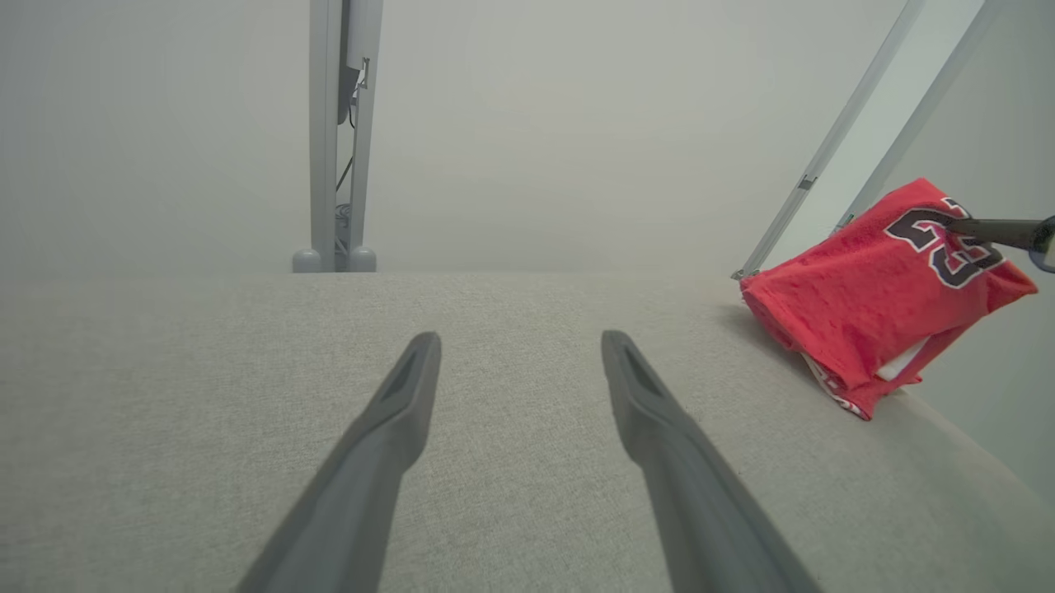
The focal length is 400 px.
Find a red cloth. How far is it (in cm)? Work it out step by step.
Location: (895, 285)
Edge pixels: (802, 352), (954, 235)
Size in the image = sqrt((954 - 802)^2 + (352 - 235)^2) = 192 px
Physical size ≈ 17.2 cm
Distance = focal length * physical size / size in the image = 400 * 17.2 / 192 = 35.8 cm
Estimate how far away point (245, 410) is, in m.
0.206
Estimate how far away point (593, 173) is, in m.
0.723
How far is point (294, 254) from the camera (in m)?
0.587
